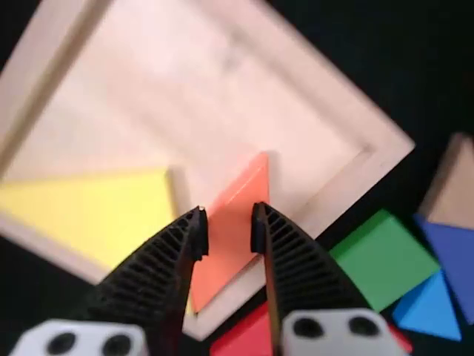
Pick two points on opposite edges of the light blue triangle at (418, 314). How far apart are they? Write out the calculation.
Physical size ≈ 2.6 cm
Opposite edges: (395, 322), (452, 304)
Size in the image = √((452 − 395)² + (322 − 304)²) = 60 px
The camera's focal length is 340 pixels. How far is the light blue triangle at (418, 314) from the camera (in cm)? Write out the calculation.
Depth = focal length × physical size ÷ size in the image = 340 × 2.6 ÷ 60 = 14.7 cm
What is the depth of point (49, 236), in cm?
13.0
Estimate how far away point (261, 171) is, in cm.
11.7
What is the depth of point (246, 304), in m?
0.154
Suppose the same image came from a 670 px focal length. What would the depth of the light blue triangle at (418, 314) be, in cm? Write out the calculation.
Depth = focal length × physical size ÷ size in the image = 670 × 2.6 ÷ 60 = 29.0 cm
